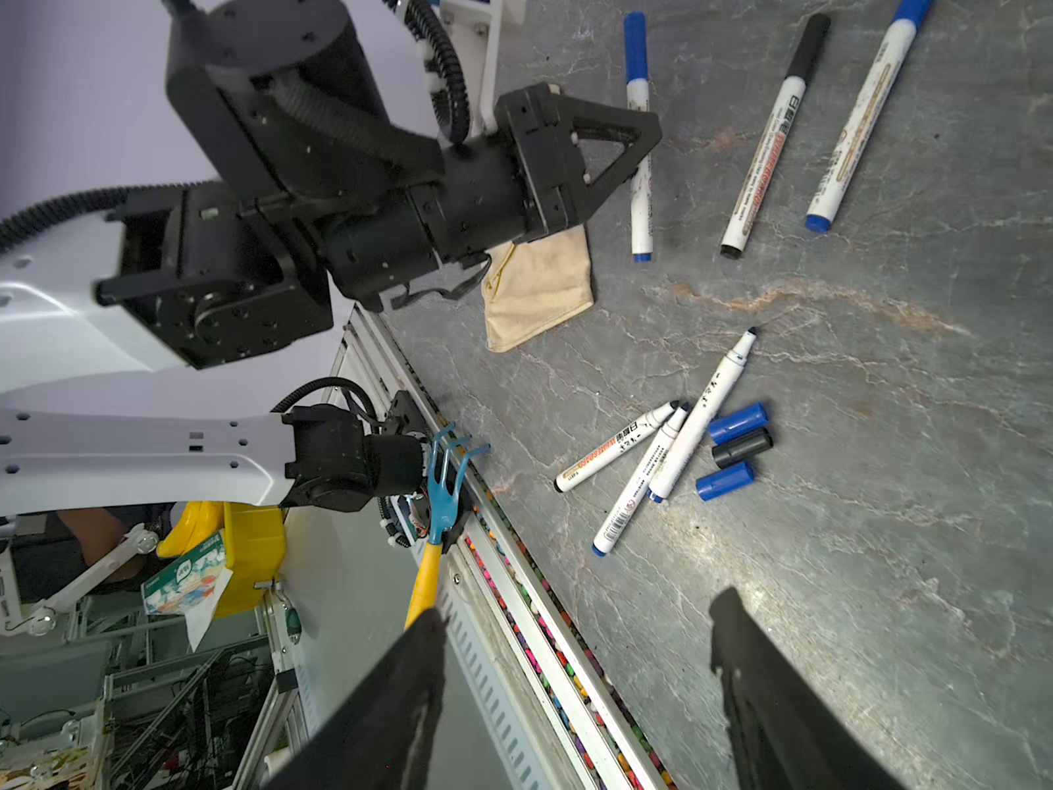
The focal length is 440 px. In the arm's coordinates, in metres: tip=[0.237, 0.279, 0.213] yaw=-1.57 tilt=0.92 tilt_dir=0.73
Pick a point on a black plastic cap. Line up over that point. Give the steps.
Black plastic cap: pixel (817, 26)
Where the gripper would land: (815, 525)
Error right in the image ~ 0.027 m
Error up in the image ~ 0.270 m
Image right, in the arm's axes = (cos(yaw), sin(yaw)) = (cos(-1.57), sin(-1.57)) = (0.001, -1.000)
Image up, in the arm's axes = (-sin(yaw), cos(yaw)) = (1.000, 0.001)
Move = error right * image right + error up * image up = 0.027 * (0.001, -1.000) + 0.270 * (1.000, 0.001) = (0.270, -0.027) m
Target = tip + move = (0.237, 0.279) + (0.270, -0.027) = (0.507, 0.252) m
Distance to move = sqrt(0.270**2 + (-0.027)**2) = 0.271 m
Lined up to begin with (within 0.02 m)? 0.271 >= 0.02, so no
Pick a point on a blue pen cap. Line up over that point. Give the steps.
Blue pen cap: pixel (734, 478)
Where the gripper would land: (815, 525)
Error right in the image ~ -0.040 m
Error up in the image ~ 0.023 m
Image right, in the arm's axes = (cos(yaw), sin(yaw)) = (cos(-1.57), sin(-1.57)) = (0.001, -1.000)
Image up, in the arm's axes = (-sin(yaw), cos(yaw)) = (1.000, 0.001)
Move = error right * image right + error up * image up = -0.040 * (0.001, -1.000) + 0.023 * (1.000, 0.001) = (0.023, 0.040) m
Target = tip + move = (0.237, 0.279) + (0.023, 0.040) = (0.260, 0.319) m
Distance to move = sqrt(0.023**2 + 0.040**2) = 0.046 m
Lined up to begin with (within 0.02 m)? 0.046 >= 0.02, so no
